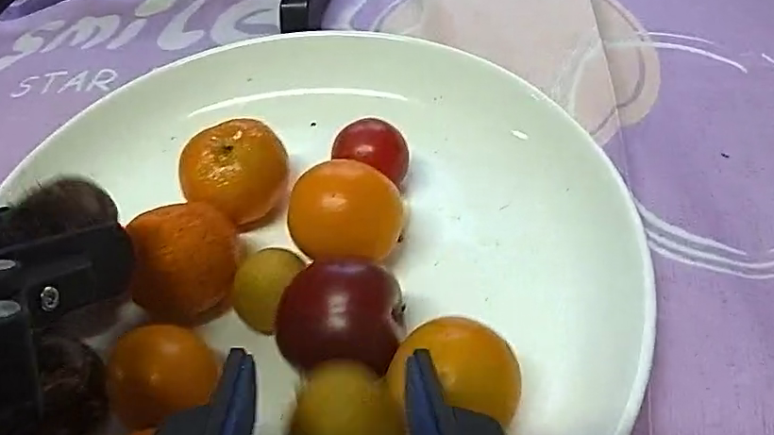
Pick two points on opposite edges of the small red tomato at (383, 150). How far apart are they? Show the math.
True span ≈ 2.8 cm
Opposite edges: (340, 131), (408, 161)
Span in the image = √((408 − 340)² + (161 − 131)²) = 74 px
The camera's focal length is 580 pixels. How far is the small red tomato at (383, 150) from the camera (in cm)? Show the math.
Distance = focal length × true span ÷ span in the image = 580 × 2.8 ÷ 74 = 21.9 cm
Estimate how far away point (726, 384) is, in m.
0.150
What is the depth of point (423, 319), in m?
0.190
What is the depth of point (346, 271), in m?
0.162
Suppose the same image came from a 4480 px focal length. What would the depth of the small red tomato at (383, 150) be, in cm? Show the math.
Distance = focal length × true span ÷ span in the image = 4480 × 2.8 ÷ 74 = 169.5 cm
